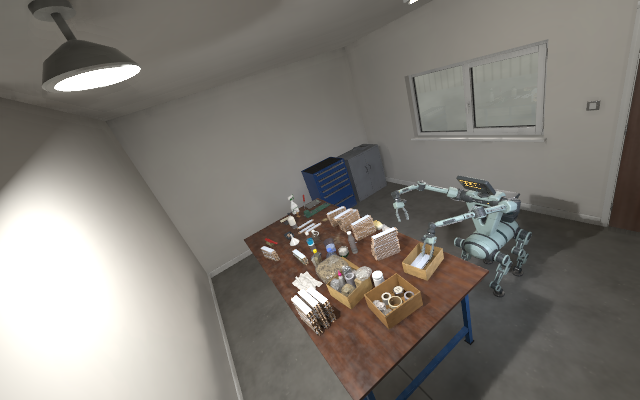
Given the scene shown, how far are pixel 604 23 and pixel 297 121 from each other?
11.857 ft

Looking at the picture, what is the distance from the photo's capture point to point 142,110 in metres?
3.307

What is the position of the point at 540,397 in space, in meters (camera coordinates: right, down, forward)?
(1.472, 1.318, 1.664)

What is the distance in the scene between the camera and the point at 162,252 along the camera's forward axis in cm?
242.0

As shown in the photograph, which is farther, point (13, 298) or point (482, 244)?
point (482, 244)

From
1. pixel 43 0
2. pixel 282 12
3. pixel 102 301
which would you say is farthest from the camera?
pixel 282 12

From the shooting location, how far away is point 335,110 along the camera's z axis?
15.549 feet

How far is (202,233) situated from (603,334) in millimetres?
4572

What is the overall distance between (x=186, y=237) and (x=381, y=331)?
3.411 metres

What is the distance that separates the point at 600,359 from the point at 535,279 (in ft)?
2.462

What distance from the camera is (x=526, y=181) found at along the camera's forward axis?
3.095 meters

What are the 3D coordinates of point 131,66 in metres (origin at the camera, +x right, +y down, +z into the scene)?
(-0.607, -0.430, 0.802)

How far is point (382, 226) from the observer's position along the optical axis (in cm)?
253.8

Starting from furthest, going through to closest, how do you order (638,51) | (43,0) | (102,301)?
(638,51) → (102,301) → (43,0)

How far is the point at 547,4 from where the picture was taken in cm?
225.5

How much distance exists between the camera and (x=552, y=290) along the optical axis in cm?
225.0

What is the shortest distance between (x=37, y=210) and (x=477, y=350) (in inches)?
114.07

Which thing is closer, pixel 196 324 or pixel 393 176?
pixel 196 324

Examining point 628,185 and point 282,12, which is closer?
point 282,12

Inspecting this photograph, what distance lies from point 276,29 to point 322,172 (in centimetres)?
262.2

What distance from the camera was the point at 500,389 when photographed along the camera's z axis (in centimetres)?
176.5

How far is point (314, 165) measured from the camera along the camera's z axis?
4.712m

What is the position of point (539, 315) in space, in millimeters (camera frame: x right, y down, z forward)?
(1852, 974, 2103)
